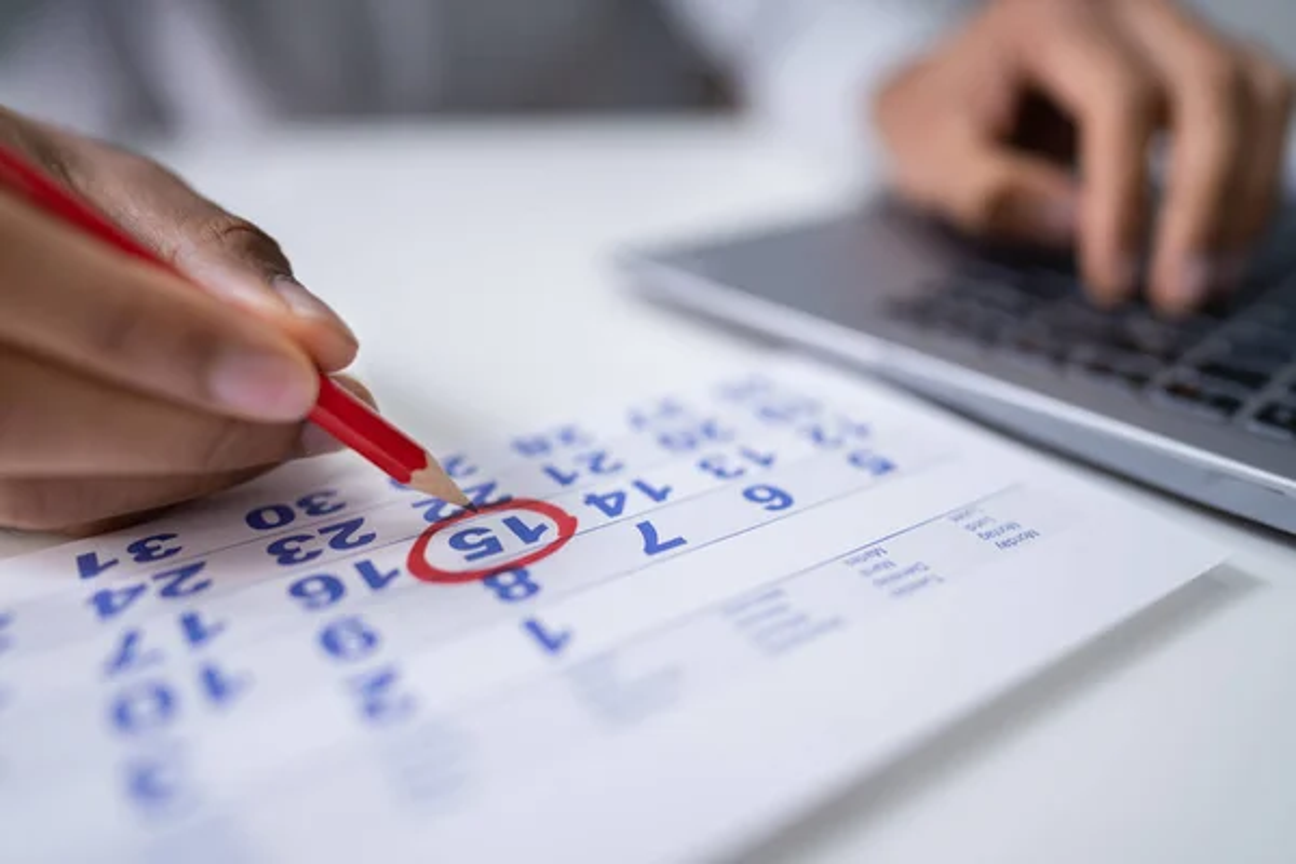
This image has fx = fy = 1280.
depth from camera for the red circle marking 20.3 cm.
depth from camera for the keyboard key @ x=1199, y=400 24.5 cm.
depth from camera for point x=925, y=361 26.6 cm.
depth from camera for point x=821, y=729 17.2 cm.
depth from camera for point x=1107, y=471 24.2 cm.
